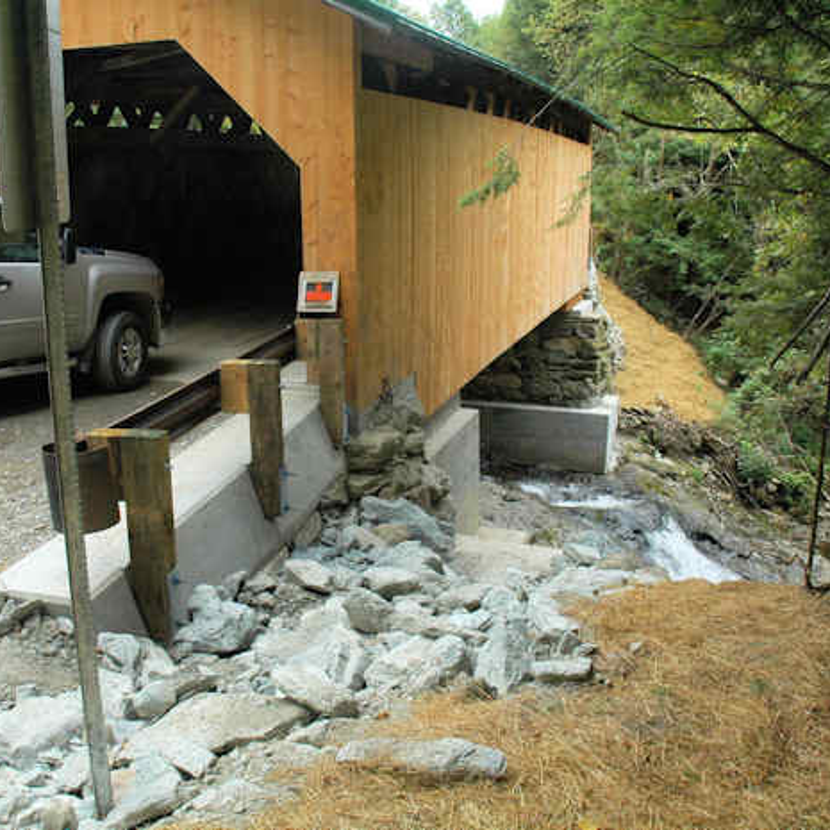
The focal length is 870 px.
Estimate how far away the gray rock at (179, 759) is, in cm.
319.1
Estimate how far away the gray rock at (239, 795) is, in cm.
285.9
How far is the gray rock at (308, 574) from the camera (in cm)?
537.1
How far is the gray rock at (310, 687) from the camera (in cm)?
362.3
